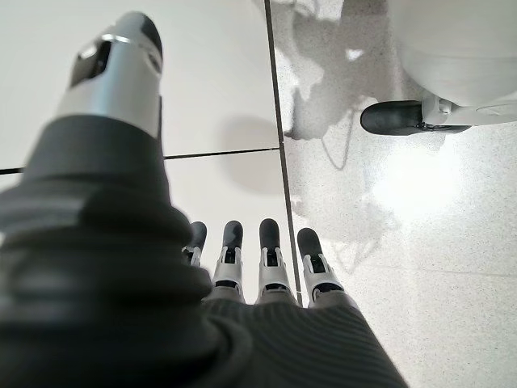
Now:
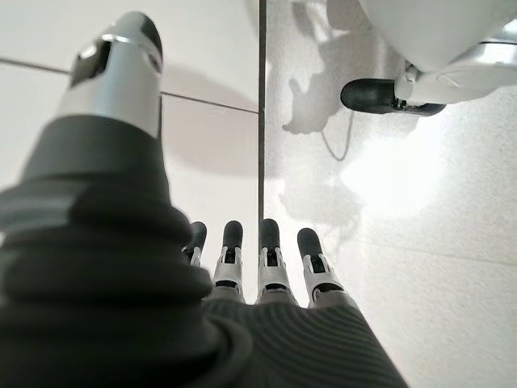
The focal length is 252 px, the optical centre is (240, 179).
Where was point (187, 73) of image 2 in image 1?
[214, 128]
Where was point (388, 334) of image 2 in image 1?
[447, 366]
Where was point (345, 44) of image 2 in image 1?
[358, 71]
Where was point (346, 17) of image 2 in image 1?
[356, 46]
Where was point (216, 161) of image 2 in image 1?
[246, 204]
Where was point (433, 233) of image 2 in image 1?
[482, 252]
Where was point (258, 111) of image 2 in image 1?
[279, 147]
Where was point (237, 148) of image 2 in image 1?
[263, 186]
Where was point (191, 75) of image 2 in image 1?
[217, 129]
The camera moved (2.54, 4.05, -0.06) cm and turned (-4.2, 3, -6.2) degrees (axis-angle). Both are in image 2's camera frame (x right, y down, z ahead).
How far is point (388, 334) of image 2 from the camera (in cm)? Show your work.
Match in image 1: (447, 366)
Lens distortion: too large to triangulate
Depth ≈ 62.7 cm
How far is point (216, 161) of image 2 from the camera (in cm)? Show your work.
Match in image 1: (246, 204)
Lens distortion: small
Without the rotation = (246, 204) rotated by (4.2, -3, 6.2) degrees = (231, 185)
Parallax in y = 185 − 161 = 24 px
Pixels from centre = 185 − 179 = 6 px
Depth = (focal length × move down − pixels from centre × move ahead) ÷ parallax = (252 × 4.05 − 6 × (-0.06)) ÷ 24 = (1020.6 − (-0.36)) ÷ 24 = 1020.96 ÷ 24 = 42.5 cm
